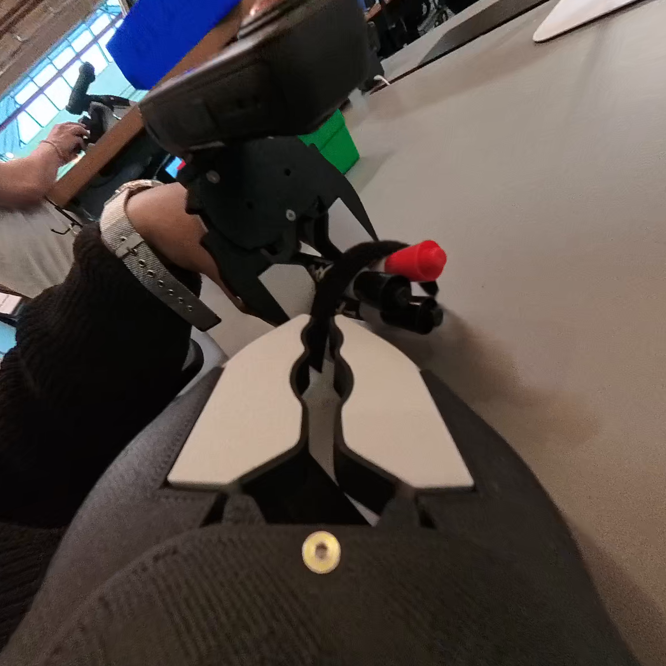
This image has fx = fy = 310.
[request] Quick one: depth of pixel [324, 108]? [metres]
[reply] 0.096 metres
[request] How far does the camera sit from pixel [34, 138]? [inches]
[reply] 178.0 inches
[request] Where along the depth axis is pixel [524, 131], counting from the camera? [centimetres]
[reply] 27.5 centimetres
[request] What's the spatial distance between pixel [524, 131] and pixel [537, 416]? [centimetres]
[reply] 25.7 centimetres
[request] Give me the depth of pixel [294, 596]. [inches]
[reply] 1.8 inches
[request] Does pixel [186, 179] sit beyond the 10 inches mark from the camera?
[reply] No
